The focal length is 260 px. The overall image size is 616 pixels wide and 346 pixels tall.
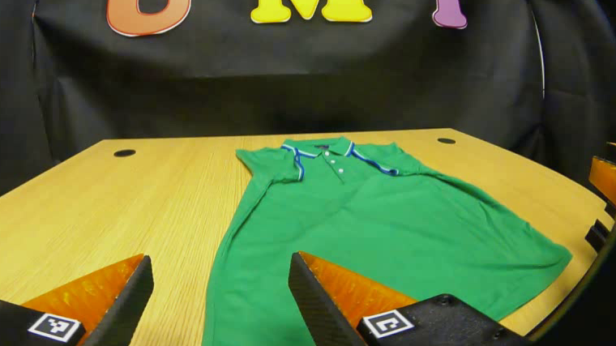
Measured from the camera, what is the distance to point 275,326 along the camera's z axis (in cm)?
19.3

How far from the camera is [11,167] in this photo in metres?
0.352

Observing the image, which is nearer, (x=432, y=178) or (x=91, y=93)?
(x=432, y=178)

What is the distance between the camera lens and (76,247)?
0.715 ft

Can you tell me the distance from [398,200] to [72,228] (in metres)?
0.473

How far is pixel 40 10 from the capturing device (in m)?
0.288

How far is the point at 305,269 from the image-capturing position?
0.433ft

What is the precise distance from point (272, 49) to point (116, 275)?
641mm

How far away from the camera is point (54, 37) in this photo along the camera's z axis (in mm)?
373

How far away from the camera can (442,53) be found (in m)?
0.656

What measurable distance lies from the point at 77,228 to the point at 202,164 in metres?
0.281

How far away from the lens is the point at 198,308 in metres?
0.199

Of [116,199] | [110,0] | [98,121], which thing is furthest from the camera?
[98,121]

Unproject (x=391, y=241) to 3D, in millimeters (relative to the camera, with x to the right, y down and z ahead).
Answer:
(107, 96, 301)

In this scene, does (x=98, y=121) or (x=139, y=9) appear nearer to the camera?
(x=139, y=9)

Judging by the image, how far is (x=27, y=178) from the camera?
415mm

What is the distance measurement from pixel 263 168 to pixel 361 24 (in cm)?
50.6

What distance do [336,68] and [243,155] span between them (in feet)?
1.187

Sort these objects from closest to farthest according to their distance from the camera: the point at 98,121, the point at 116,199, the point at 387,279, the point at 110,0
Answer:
the point at 387,279, the point at 116,199, the point at 110,0, the point at 98,121

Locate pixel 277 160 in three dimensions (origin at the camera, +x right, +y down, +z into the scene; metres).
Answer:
(-0.058, -0.026, 0.495)

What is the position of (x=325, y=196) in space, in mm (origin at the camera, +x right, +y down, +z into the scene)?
(27, 40, 394)

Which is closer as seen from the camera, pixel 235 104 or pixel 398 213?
pixel 398 213

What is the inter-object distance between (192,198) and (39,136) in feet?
1.980
